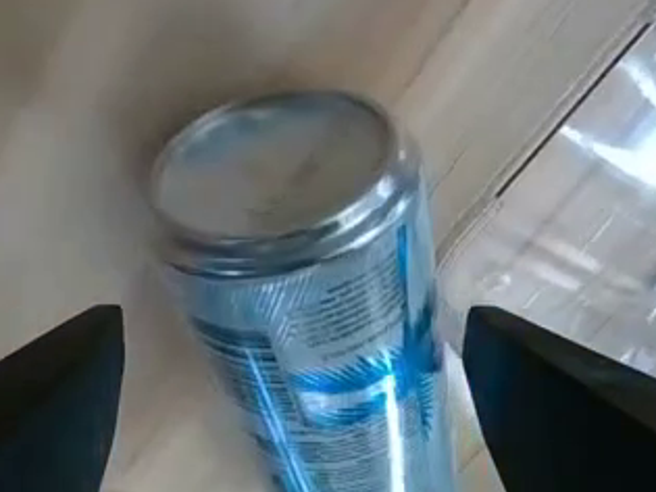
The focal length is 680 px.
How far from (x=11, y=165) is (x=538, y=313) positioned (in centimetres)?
18.9

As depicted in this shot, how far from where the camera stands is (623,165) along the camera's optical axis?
0.229m

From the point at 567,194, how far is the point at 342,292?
0.419 ft

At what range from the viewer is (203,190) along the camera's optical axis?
13.2 centimetres

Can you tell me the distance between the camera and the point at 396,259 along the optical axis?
0.414 feet

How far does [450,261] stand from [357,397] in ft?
0.297

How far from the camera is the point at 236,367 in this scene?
13.4cm

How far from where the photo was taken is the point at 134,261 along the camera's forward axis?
163mm

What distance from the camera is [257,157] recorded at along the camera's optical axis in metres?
0.138

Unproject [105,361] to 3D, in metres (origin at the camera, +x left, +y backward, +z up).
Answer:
(0.031, -0.090, -0.016)

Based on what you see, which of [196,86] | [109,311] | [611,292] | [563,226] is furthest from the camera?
[611,292]

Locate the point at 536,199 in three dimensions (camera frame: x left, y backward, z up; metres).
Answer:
(-0.063, -0.220, 0.015)

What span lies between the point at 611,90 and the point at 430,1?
0.074 metres

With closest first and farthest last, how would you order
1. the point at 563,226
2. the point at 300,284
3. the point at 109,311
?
1. the point at 109,311
2. the point at 300,284
3. the point at 563,226

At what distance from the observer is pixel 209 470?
0.224m

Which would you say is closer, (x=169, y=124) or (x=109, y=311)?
(x=109, y=311)

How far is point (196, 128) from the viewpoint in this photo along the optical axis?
148 mm

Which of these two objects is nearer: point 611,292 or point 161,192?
point 161,192

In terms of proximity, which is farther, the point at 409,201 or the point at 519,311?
the point at 519,311

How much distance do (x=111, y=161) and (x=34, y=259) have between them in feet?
0.099

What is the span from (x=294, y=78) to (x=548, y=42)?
73 millimetres

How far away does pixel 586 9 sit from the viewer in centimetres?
18.5

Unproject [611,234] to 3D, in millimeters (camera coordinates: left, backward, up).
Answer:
(-95, -248, 4)
